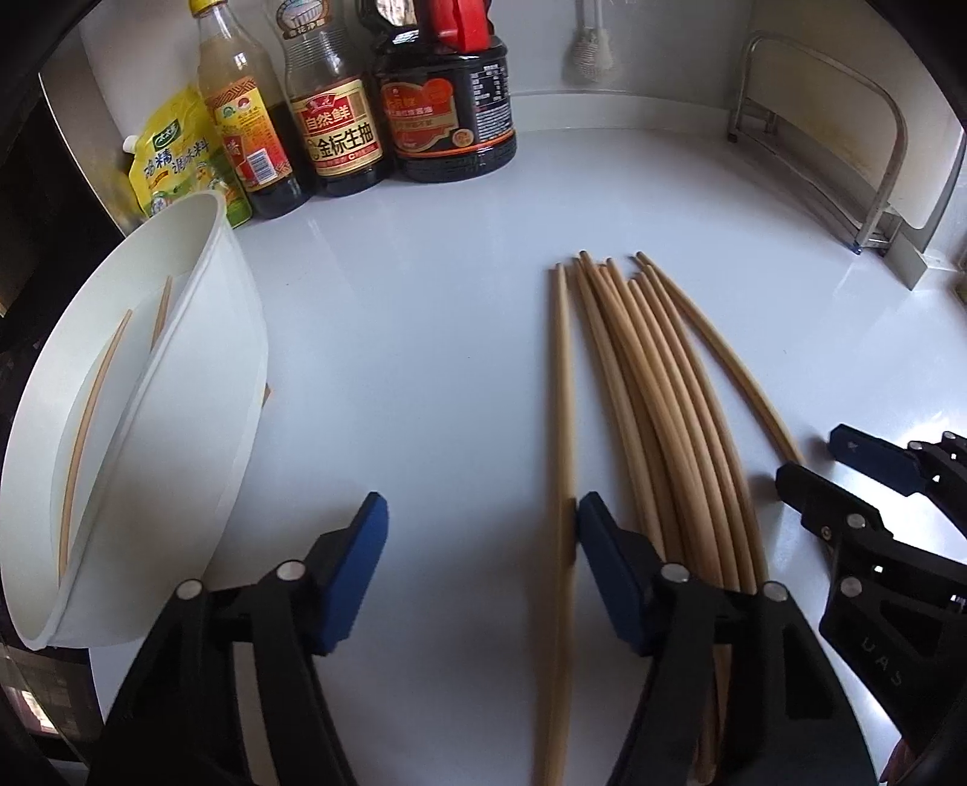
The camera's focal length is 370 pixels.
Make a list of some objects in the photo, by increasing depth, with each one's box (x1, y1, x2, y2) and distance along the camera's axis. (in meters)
wooden chopstick: [576, 268, 665, 560], 0.116 m
wooden chopstick: [635, 252, 804, 464], 0.129 m
wooden chopstick: [538, 264, 577, 786], 0.146 m

